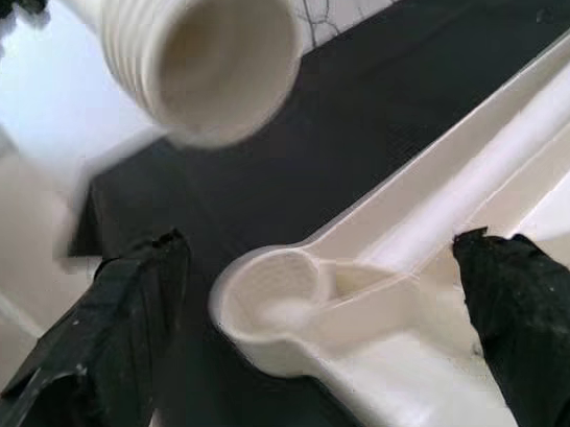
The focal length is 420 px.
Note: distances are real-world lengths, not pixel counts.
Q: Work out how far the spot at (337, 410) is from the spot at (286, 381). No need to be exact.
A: 3 cm
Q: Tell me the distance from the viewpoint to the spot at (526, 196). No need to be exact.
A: 23 cm
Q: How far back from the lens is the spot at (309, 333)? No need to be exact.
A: 20 cm
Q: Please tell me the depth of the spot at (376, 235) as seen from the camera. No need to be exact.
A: 26 cm
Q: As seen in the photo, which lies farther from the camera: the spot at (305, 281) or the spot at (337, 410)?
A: the spot at (305, 281)
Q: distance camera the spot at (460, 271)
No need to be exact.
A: 10 cm
